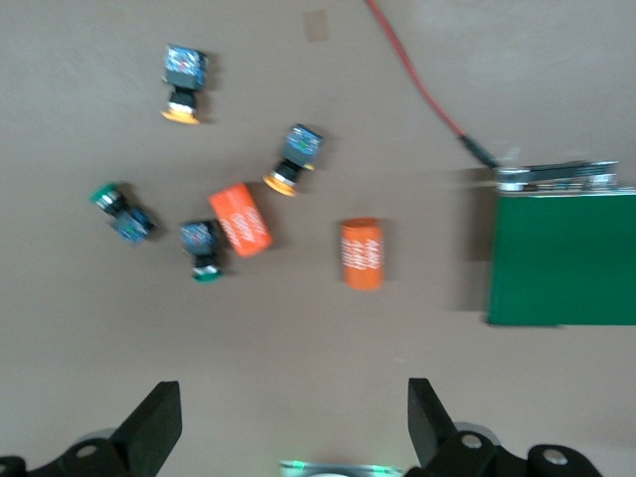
Please say whether the orange cylinder @ [243, 226] lies to the right of the robot's hand.
No.
Along the tool's pointing axis, how far past the tip is the orange cylinder @ [243, 226] in meters?
0.298
